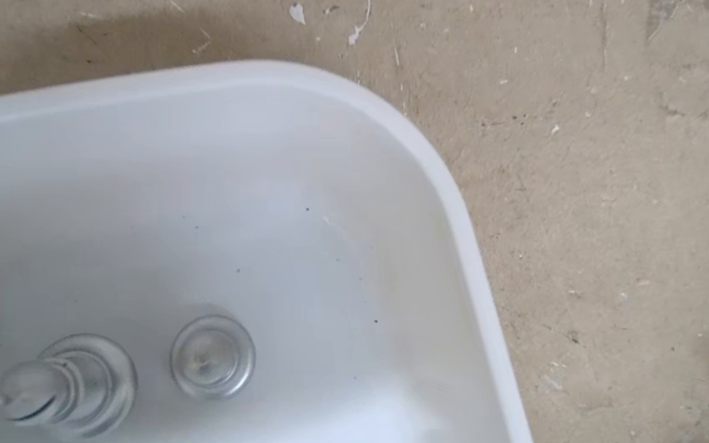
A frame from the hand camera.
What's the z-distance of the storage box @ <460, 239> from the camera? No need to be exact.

14 centimeters.

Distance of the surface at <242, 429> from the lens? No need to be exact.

18 centimeters.

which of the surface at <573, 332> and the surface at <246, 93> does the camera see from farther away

The surface at <573, 332>.

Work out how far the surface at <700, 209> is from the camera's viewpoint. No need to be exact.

22 centimeters.

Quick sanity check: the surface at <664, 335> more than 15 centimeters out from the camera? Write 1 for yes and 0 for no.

1

